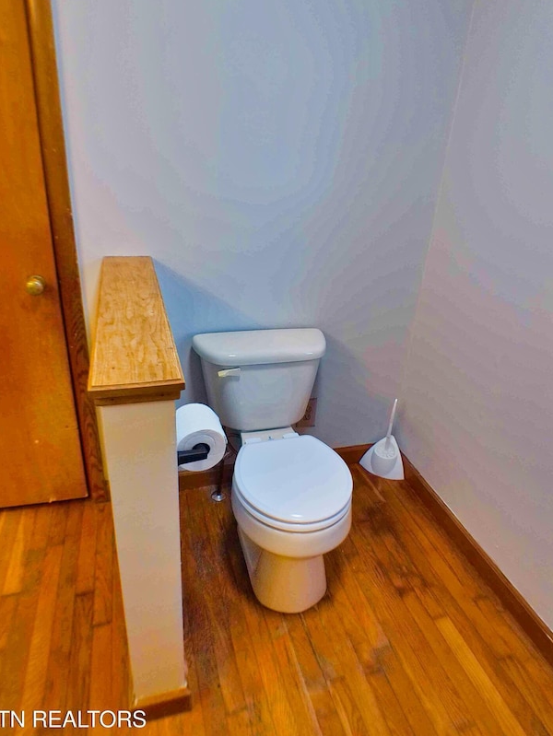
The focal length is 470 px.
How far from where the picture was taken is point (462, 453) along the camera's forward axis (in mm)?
1685

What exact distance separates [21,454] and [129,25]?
4.51 feet

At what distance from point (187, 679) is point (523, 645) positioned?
0.98m

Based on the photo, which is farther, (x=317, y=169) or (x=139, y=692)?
(x=317, y=169)

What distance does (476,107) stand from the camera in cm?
146

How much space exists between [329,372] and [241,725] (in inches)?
45.3

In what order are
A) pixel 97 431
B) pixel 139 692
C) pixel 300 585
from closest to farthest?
pixel 139 692 → pixel 300 585 → pixel 97 431

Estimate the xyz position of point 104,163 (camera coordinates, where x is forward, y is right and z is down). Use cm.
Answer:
(134, -49, -58)

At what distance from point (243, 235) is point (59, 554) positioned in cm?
124

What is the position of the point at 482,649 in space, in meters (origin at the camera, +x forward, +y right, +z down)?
(1.39, 0.60, 0.82)

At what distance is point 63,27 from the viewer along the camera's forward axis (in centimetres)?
118

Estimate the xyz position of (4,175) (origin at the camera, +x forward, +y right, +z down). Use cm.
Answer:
(127, -74, -52)

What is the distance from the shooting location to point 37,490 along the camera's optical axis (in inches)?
68.5

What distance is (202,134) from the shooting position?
138 cm

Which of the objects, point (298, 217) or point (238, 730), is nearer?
point (238, 730)

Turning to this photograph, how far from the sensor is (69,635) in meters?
1.36

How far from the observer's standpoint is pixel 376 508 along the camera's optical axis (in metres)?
1.89

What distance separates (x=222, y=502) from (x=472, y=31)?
5.97ft

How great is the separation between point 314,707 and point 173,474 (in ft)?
2.62

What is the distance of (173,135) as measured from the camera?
136 cm

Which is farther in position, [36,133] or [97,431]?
[97,431]

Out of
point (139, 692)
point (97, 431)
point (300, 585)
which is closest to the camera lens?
point (139, 692)

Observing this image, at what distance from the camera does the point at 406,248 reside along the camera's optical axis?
174cm
